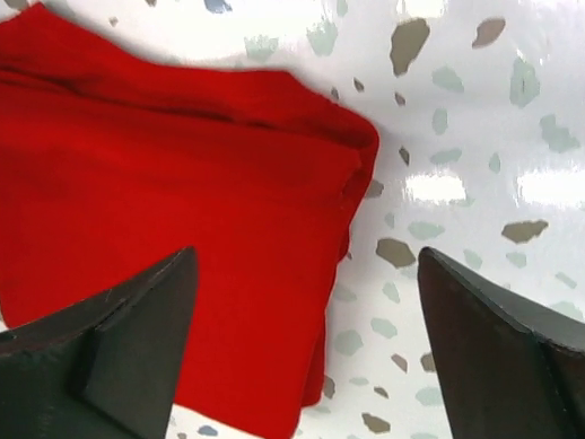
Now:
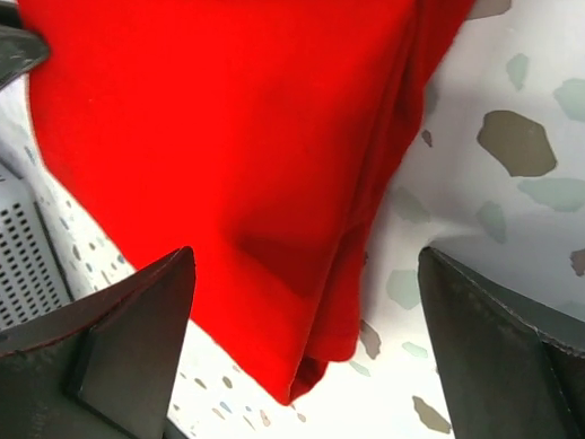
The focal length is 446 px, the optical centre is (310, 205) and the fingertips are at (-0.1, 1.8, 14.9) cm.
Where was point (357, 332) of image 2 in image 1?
[323, 380]
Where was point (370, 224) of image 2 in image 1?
[326, 308]
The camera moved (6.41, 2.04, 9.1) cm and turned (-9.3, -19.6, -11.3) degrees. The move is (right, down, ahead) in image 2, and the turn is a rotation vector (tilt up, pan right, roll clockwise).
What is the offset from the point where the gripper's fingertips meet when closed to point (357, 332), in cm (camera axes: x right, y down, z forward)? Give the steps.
In image 1: (323, 380)
Lens distortion: small
Corrected for the turn = (323, 380) rotated by (9.3, 19.6, 11.3) degrees = (449, 322)
Parallax in x = 449 - 357 = 92 px
Pixels from centre = 449 - 310 = 139 px
Depth = (focal length · move right - pixels from centre · move ahead) / parallax = (446 · 6.41 - 139 · 9.1) / 92 = (2858.86 - 1264.9) / 92 = 1593.96 / 92 = 17.3 cm
Right of the camera = (x - centre x) · depth / focal length = (357 - 310) · 17.3 / 446 = 1.8 cm
Down from the camera = (y - centre y) · depth / focal length = (332 - 205) · 17.3 / 446 = 4.9 cm
Offset = (right, down, depth) - fingertips = (1.8, 4.9, 17.3) - (-0.1, 1.8, 14.9) = (1.9, 3.1, 2.4) cm
Is that point where the fingertips would close? no
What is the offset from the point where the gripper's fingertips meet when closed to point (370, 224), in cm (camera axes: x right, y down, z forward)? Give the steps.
In image 1: (326, 308)
Lens distortion: small
Corrected for the turn = (326, 308) rotated by (9.3, 19.6, 11.3) degrees = (469, 255)
Parallax in x = 469 - 370 = 99 px
Pixels from centre = 469 - 310 = 159 px
Depth = (focal length · move right - pixels from centre · move ahead) / parallax = (446 · 6.41 - 159 · 9.1) / 99 = (2858.86 - 1446.9) / 99 = 1411.96 / 99 = 14.3 cm
Right of the camera = (x - centre x) · depth / focal length = (370 - 310) · 14.3 / 446 = 1.9 cm
Down from the camera = (y - centre y) · depth / focal length = (224 - 205) · 14.3 / 446 = 0.6 cm
Offset = (right, down, depth) - fingertips = (1.9, 0.6, 14.3) - (-0.1, 1.8, 14.9) = (2.0, -1.2, -0.6) cm
Is that point where the fingertips would close? maybe
